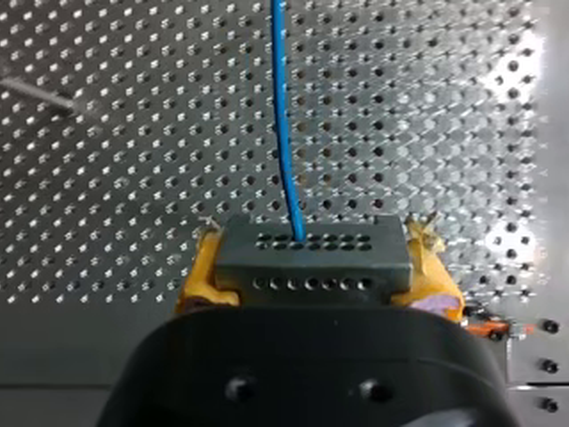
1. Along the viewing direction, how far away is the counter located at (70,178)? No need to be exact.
Close to 0.43 m.
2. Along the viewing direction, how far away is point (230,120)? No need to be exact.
Close to 0.41 m.
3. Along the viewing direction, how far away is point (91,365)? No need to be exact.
Close to 0.44 m.
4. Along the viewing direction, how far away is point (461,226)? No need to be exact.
Close to 0.40 m.
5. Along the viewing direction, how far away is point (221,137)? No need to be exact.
Close to 0.42 m.
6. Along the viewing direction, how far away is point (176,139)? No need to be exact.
Close to 0.42 m.
